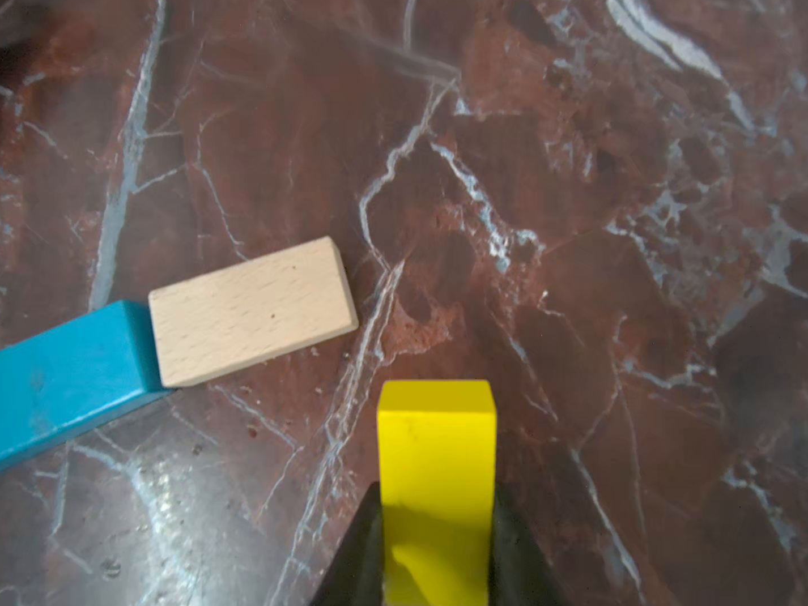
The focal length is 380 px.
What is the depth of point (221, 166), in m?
0.15
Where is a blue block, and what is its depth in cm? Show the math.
Pixel: (45, 389)
Endpoints: (21, 342), (62, 442)
Apparent size = √((62 - 21)² + (442 - 342)²) = 108 px
Physical size ≈ 3.1 cm
Depth = focal length × physical size / apparent size = 380 × 3.1 / 108 = 10.9 cm
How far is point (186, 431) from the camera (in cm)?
12.6
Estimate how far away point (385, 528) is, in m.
0.08
